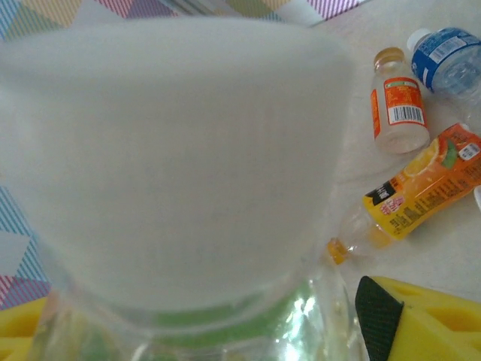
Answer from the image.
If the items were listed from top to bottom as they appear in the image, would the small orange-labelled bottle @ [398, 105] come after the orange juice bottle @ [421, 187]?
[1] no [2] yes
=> 1
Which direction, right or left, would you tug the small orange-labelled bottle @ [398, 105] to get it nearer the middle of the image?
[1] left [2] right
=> 1
